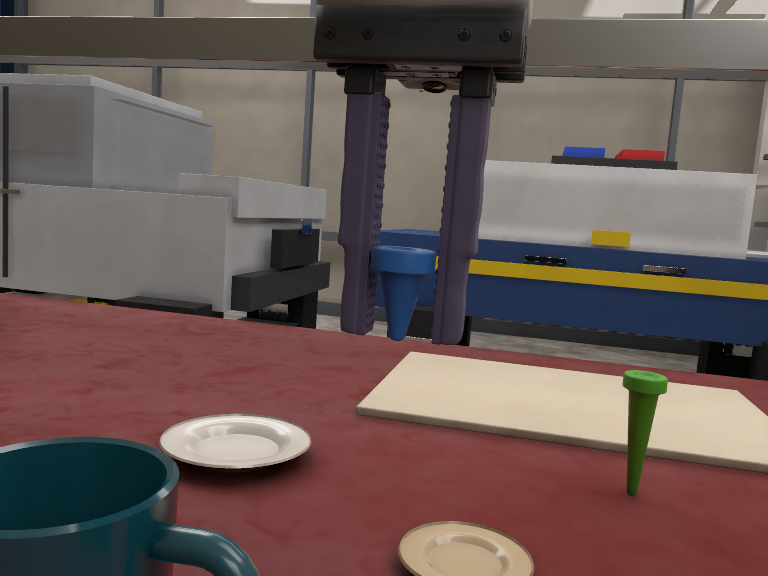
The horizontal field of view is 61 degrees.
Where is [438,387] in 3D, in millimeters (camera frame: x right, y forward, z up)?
(52, 624, -95)

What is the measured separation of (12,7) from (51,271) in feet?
16.245

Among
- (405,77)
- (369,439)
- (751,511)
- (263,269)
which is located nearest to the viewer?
(405,77)

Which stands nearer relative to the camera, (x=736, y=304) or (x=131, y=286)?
(x=131, y=286)

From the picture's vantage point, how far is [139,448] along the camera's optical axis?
24.2 centimetres

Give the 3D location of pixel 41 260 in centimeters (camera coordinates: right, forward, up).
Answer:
(-154.0, 292.7, 12.4)

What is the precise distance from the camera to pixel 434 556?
321 millimetres

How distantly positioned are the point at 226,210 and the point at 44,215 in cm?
88.4

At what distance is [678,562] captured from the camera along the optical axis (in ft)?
1.122

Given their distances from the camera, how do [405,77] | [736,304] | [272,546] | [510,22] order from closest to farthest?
[510,22] < [405,77] < [272,546] < [736,304]

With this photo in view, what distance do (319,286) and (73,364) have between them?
9.973 feet

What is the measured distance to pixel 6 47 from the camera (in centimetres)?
101.4

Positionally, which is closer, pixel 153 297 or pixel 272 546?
pixel 272 546

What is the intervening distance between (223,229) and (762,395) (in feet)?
7.535

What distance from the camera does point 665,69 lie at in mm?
806

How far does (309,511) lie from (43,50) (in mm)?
933

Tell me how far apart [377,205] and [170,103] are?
11.835 ft

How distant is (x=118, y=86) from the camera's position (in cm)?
310.6

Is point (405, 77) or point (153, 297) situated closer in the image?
point (405, 77)

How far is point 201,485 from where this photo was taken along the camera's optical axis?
15.48 inches

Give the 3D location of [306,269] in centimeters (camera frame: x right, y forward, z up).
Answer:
(-41.0, 344.3, 9.8)

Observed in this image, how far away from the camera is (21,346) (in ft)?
2.299

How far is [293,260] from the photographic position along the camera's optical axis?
10.462 ft
